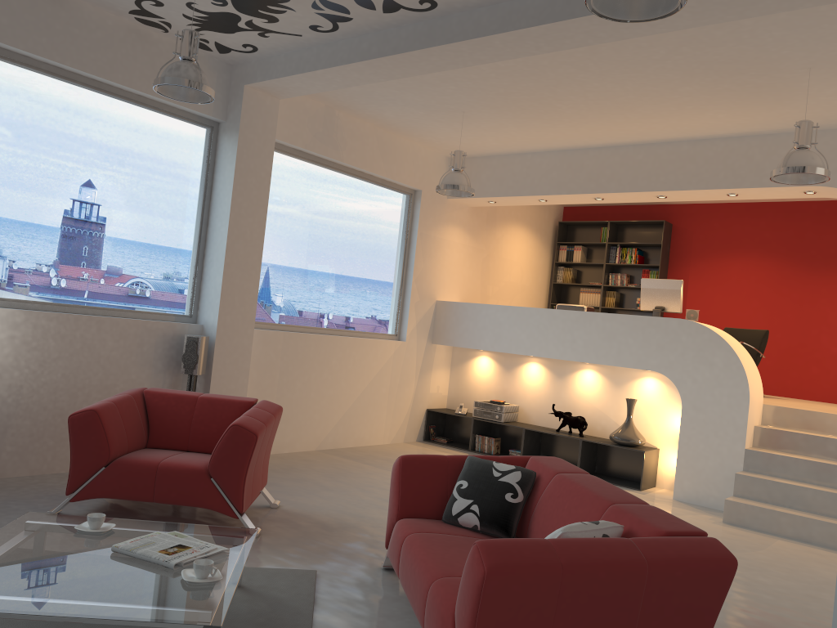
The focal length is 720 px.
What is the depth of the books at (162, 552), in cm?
312.9
